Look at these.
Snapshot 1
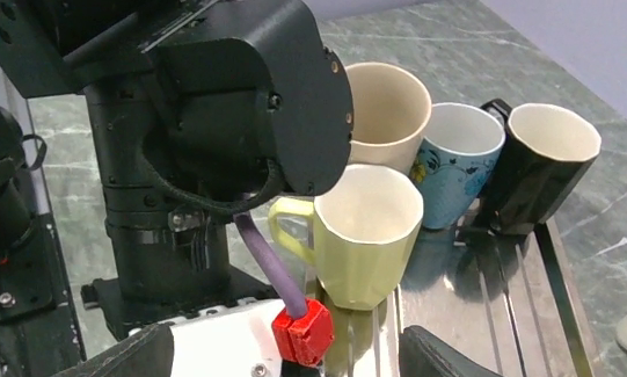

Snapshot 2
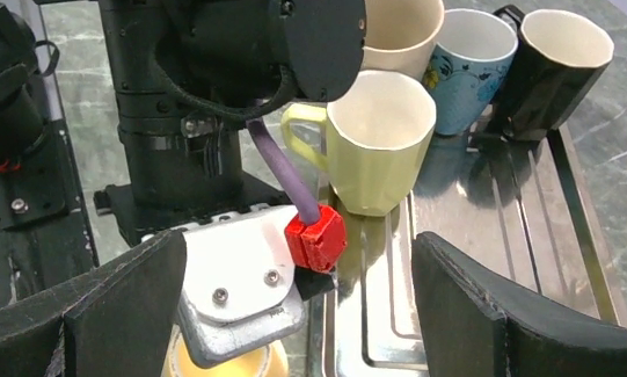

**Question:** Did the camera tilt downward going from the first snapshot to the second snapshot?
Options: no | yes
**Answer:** yes

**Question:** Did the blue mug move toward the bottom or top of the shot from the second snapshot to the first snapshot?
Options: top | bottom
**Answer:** bottom

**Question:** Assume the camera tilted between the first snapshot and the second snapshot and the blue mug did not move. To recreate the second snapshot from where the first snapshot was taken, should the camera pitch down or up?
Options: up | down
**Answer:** down

